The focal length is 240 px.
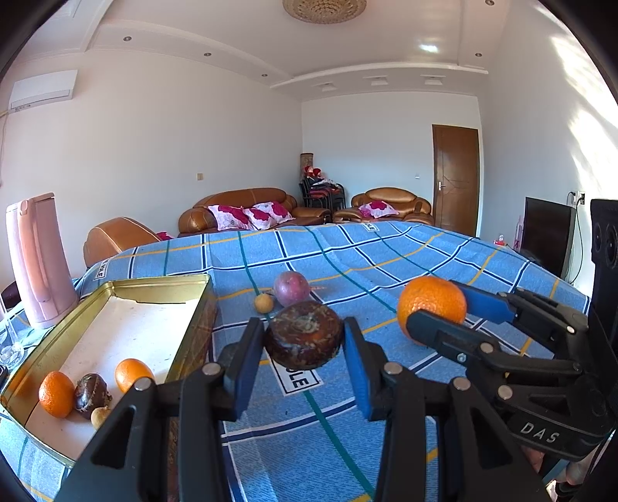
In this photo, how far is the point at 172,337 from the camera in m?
0.241

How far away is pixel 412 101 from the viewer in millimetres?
3176

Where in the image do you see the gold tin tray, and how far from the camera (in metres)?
(193, 324), 0.202 metres

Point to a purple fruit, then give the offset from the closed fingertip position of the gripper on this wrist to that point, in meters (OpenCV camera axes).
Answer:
[292,288], offset (-0.013, -0.004, 0.170)

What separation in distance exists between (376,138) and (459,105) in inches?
70.94

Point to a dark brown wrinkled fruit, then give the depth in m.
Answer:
(304, 334), 0.106 m

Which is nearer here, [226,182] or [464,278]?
[464,278]

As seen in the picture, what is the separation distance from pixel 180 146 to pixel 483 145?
15.466ft

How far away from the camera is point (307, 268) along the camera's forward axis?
43.7 centimetres

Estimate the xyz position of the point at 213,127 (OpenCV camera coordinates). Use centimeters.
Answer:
(-118.8, -182.8, 261.8)

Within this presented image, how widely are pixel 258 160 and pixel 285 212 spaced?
1.102 m

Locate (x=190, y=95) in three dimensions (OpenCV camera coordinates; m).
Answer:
(-1.404, -2.117, 2.164)

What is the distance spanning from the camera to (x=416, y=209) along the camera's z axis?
3382mm

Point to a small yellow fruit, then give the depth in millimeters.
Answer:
(264,303), 302 millimeters

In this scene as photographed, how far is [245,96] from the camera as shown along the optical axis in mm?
2908

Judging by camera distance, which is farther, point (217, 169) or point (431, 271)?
point (217, 169)

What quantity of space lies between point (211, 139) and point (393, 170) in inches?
119.86

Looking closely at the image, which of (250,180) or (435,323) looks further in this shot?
(250,180)

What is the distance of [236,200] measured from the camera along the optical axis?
2.904 m

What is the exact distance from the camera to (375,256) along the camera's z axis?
46.7 cm

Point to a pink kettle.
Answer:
[37, 259]

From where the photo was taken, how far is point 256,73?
2763mm
